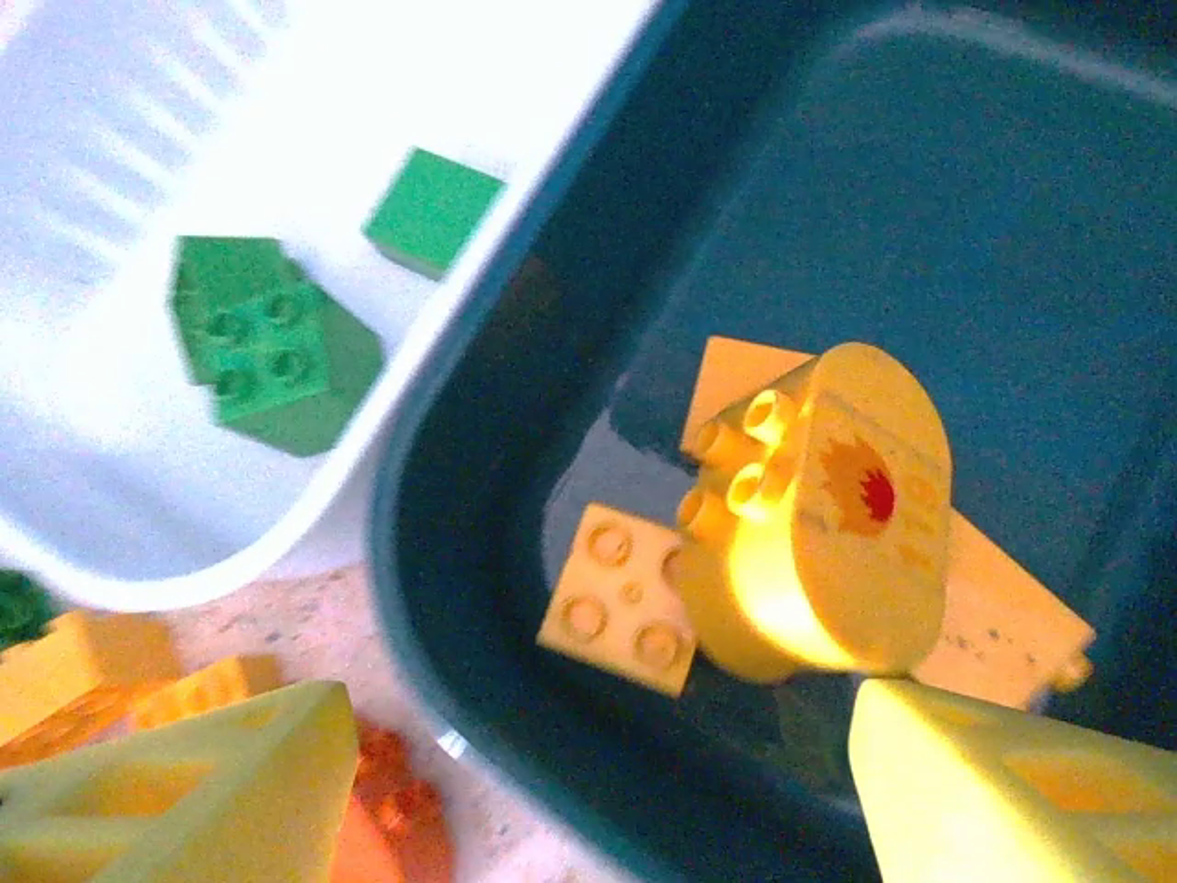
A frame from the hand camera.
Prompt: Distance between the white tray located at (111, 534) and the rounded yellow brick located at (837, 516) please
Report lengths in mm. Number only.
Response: 165

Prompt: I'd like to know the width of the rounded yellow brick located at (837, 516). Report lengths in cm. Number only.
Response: 5.2

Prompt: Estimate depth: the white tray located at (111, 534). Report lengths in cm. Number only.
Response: 17.1

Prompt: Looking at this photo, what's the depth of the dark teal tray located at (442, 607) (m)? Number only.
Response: 0.146

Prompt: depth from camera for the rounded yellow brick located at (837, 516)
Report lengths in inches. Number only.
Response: 4.9

